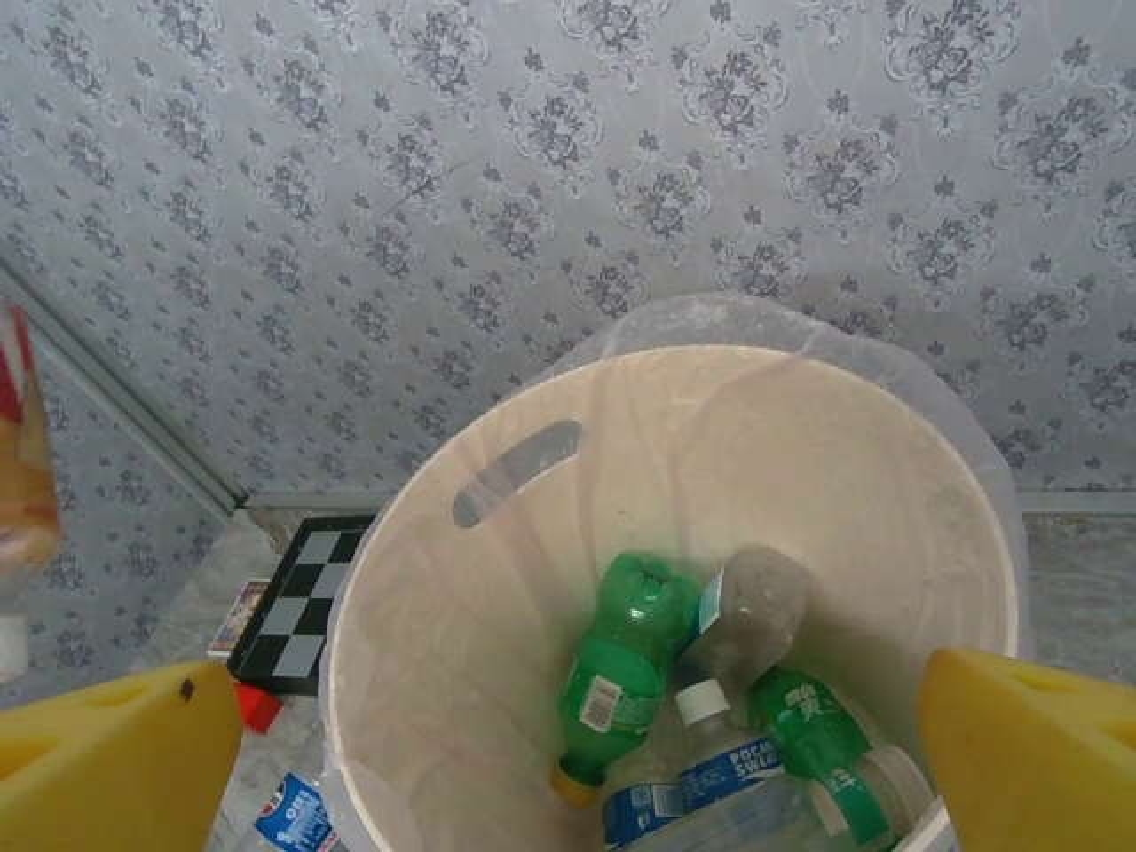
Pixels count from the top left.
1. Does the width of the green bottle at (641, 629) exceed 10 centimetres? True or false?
false
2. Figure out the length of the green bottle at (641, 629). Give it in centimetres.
16.4
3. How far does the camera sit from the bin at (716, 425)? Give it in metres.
0.380
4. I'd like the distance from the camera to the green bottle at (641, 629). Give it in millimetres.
418
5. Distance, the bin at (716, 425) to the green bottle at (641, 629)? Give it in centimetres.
13.4
